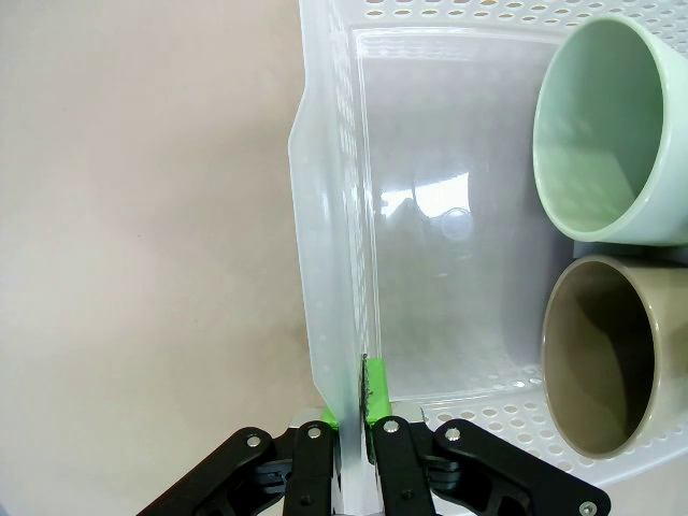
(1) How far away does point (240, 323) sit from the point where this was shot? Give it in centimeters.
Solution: 18.8
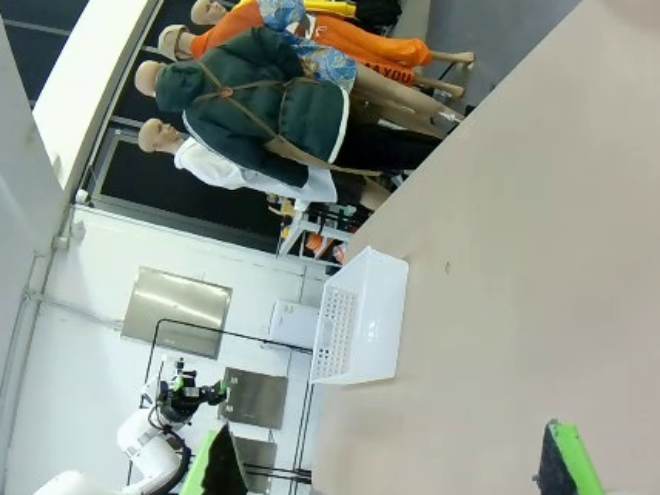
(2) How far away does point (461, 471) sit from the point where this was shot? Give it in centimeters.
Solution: 58.3
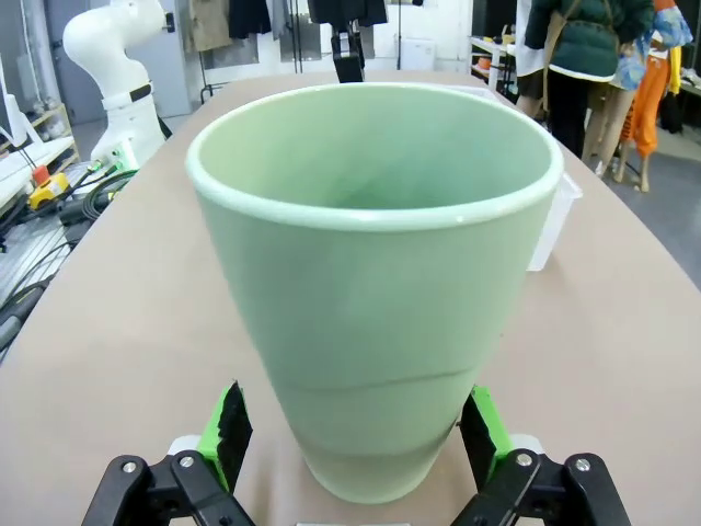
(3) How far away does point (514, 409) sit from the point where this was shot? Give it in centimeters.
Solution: 20.2
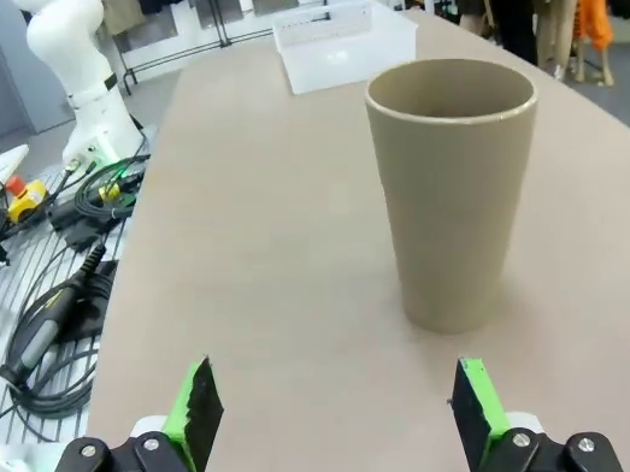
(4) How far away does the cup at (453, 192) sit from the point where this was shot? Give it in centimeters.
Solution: 19.5
